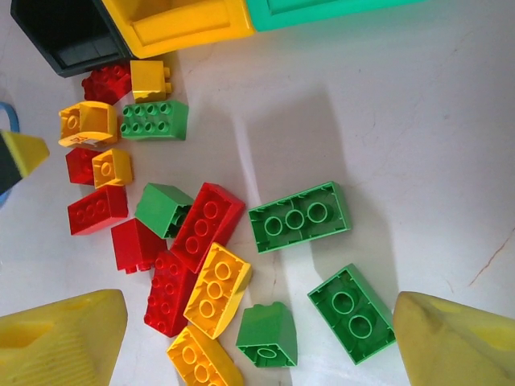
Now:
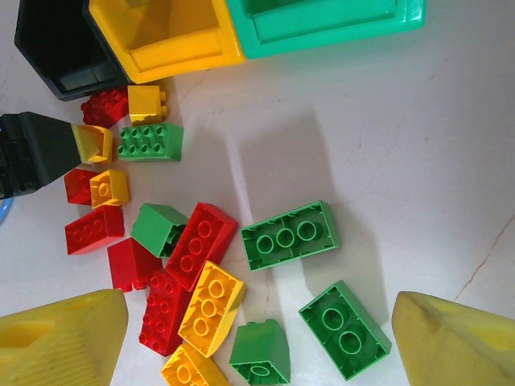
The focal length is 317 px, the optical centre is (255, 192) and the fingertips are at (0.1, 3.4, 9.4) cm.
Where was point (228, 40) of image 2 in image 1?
[237, 11]
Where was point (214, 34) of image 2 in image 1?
[222, 3]
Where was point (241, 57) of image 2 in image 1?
[250, 29]
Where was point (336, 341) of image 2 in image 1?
[345, 324]
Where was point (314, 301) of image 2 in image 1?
[323, 285]
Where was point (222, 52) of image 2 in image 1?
[230, 24]
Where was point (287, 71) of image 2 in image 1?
[298, 46]
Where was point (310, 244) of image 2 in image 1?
[320, 226]
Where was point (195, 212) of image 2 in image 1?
[201, 193]
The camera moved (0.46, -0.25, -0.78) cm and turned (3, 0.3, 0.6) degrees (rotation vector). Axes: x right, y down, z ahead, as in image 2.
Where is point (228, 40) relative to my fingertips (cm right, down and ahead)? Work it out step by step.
In image 1: (237, 11)
Lens distortion: small
With the camera's turn undone = (237, 11) rotated by (-3, -0.3, -0.6) degrees = (234, 33)
Parallax in y = 33 - 40 = -7 px, too small to triangulate
Depth: about 23.1 cm
Right of the camera = (x - centre x) * depth / focal length = (228 - 255) * 23.1 / 317 = -2.0 cm
Down from the camera = (y - centre y) * depth / focal length = (40 - 192) * 23.1 / 317 = -11.1 cm
Offset = (right, down, depth) - fingertips = (-2.0, -11.1, 23.1) - (0.1, 3.4, 9.4) = (-2.1, -14.5, 13.7) cm
Between the fingers? no
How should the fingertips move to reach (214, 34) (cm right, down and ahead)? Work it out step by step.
In image 1: (222, 3)
Lens distortion: small
With the camera's turn undone = (222, 3) rotated by (-3, -0.3, -0.6) degrees = (219, 25)
Parallax in y = 25 - 34 = -9 px, too small to triangulate
Depth: about 23.4 cm
Right of the camera: about -3.1 cm
Down from the camera: about -11.8 cm
Offset = (right, down, depth) - fingertips = (-3.1, -11.8, 23.4) - (0.1, 3.4, 9.4) = (-3.2, -15.2, 14.0) cm
Between the fingers? no
